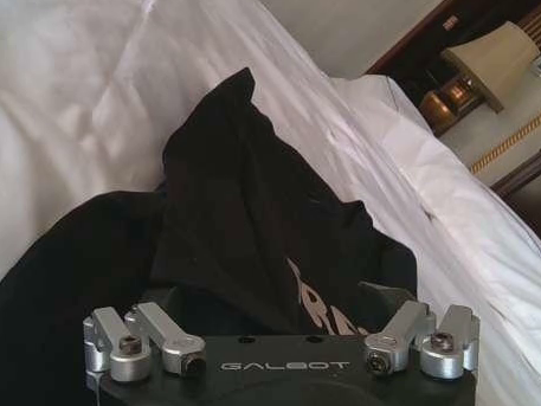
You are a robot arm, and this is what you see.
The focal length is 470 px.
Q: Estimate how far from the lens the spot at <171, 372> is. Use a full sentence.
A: Looking through the camera, the spot at <171, 372> is about 0.126 m away.
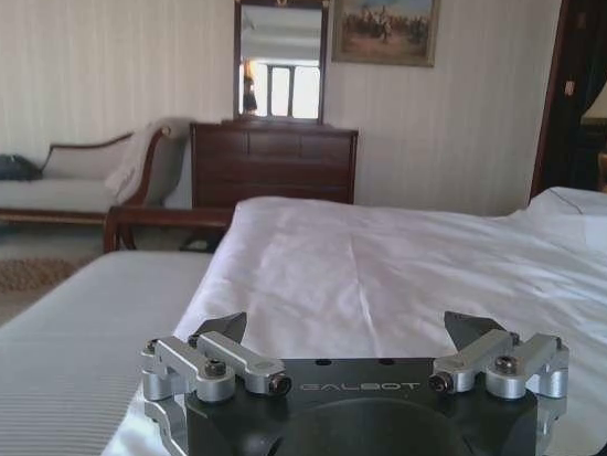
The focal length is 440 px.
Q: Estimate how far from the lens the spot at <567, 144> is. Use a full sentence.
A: Looking through the camera, the spot at <567, 144> is about 3.304 m away.
